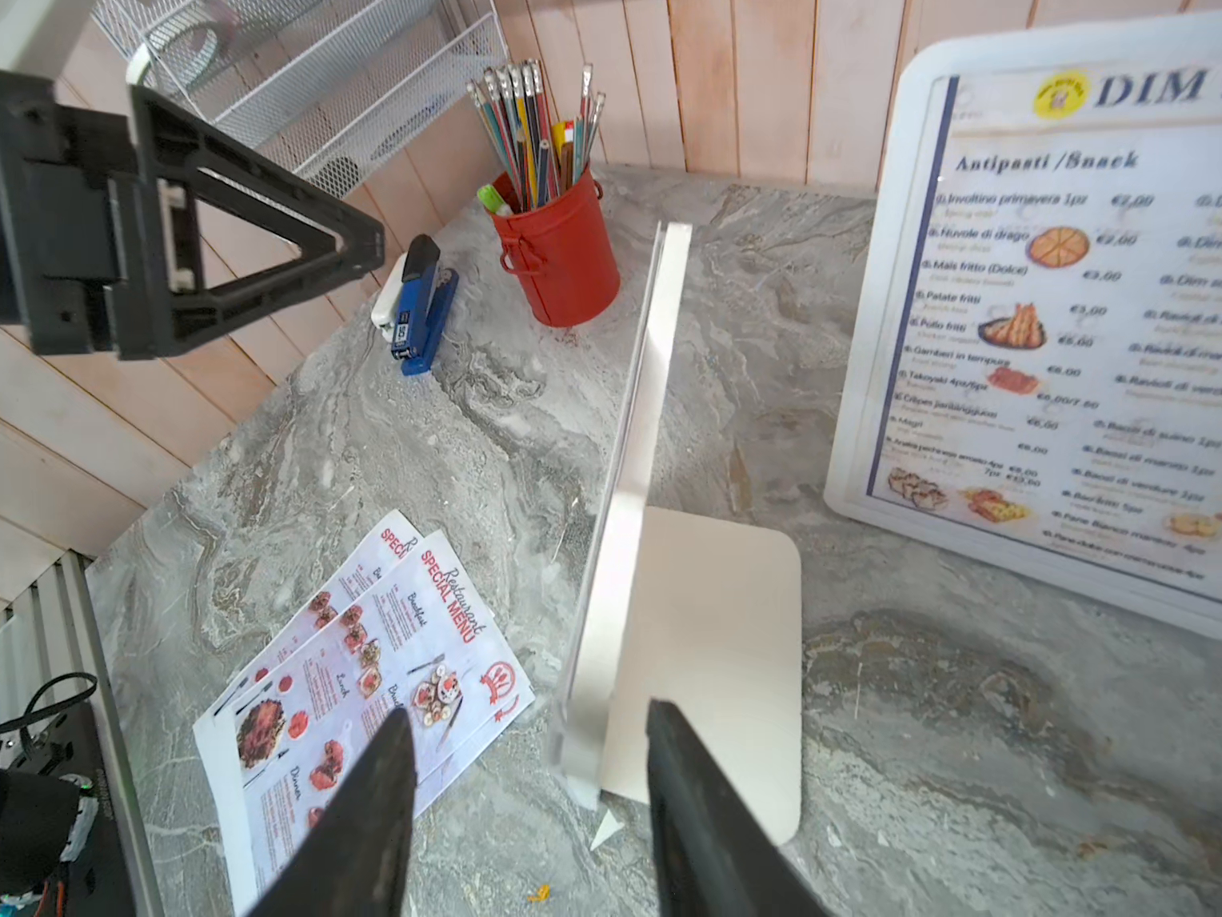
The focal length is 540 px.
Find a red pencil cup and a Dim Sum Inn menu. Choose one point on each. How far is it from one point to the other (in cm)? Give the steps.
Red pencil cup: pixel (559, 258), depth ≈ 46.1 cm
Dim Sum Inn menu: pixel (1103, 391), depth ≈ 21.6 cm
Offset in the image plane ≈ 24.3 cm
Depth offset = 46.1 - 21.6 = 24.5 cm
Straight-line distance = √(offset in the image plane² + depth offset²) = √(24.3² + 24.5²) = 34.5 cm
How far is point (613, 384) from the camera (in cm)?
45.7
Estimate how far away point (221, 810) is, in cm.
36.3
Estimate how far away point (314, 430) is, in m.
0.581
